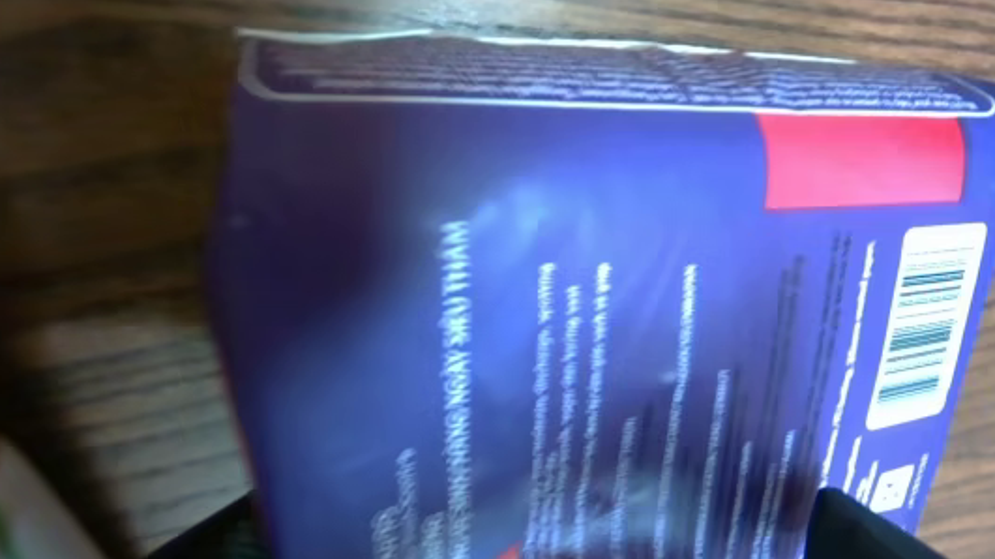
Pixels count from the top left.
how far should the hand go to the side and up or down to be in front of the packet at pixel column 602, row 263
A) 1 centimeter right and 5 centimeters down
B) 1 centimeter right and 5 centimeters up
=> B
